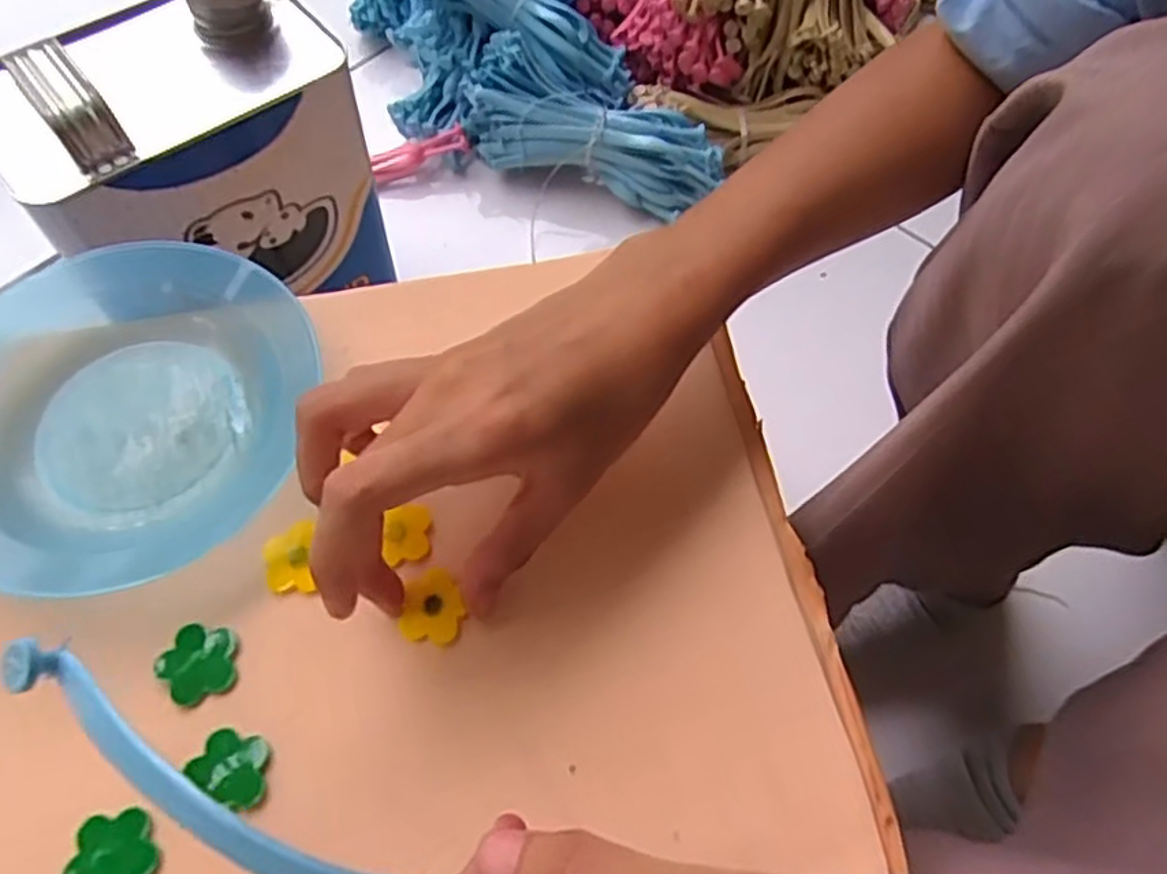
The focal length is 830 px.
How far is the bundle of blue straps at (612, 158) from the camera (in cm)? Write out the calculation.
Opposite edges: (469, 97), (724, 177)
Physical size ~ 22.0 cm
Apparent size = sqrt((724 - 469)**2 + (177 - 97)**2) = 267 px
Depth = focal length * physical size / apparent size = 830 * 22.0 / 267 = 68.4 cm
